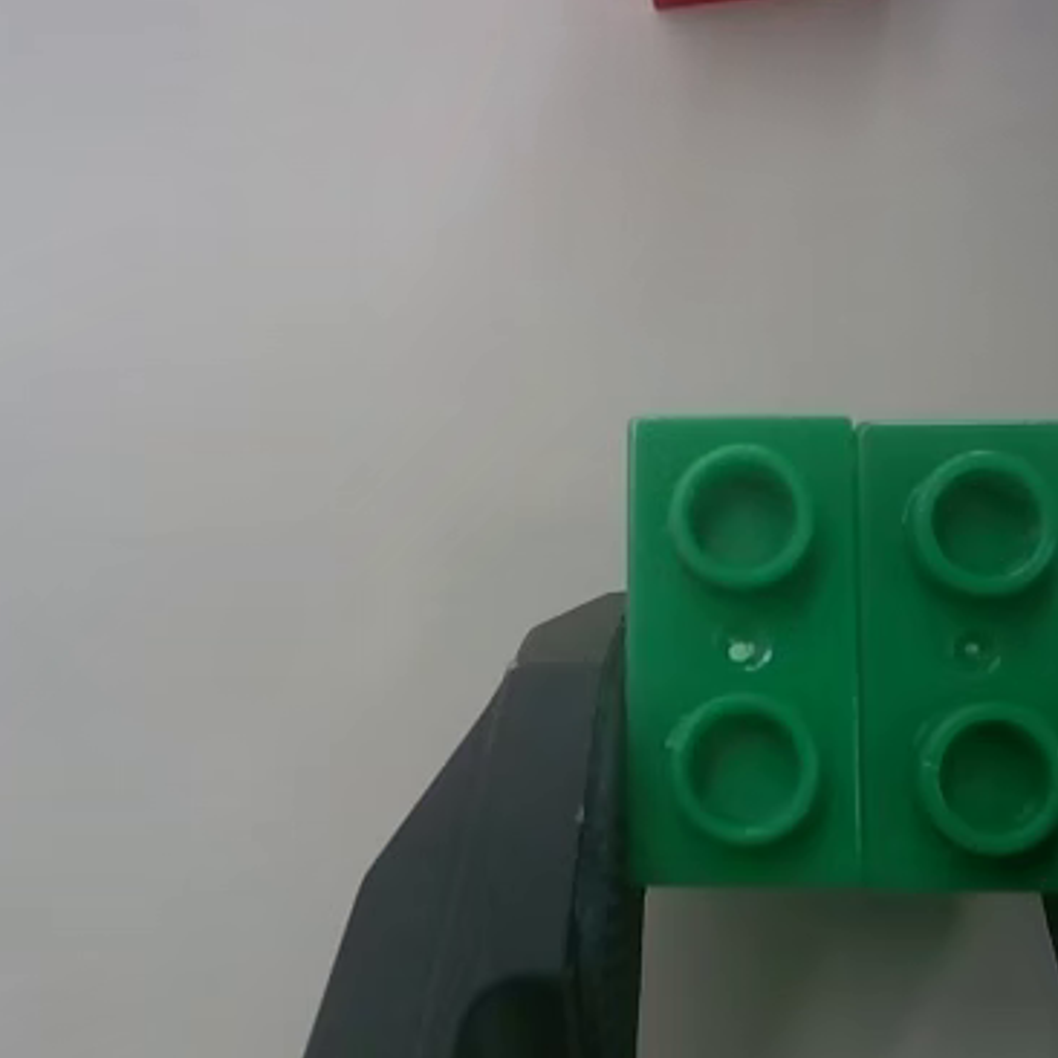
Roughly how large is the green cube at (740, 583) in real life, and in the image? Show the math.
Real size ~ 3.3 cm
Edge pixels: (739, 419), (744, 882)
Apparent size = sqrt((744 - 739)**2 + (882 - 419)**2) = 463 px
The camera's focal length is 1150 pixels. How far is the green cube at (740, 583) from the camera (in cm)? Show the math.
Depth = focal length * real size / apparent size = 1150 * 3.3 / 463 = 8.2 cm
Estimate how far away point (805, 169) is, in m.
0.151
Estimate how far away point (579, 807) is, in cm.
6.7
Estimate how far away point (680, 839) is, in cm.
7.9
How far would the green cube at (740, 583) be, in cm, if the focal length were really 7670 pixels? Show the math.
Depth = focal length * real size / apparent size = 7670 * 3.3 / 463 = 54.7 cm
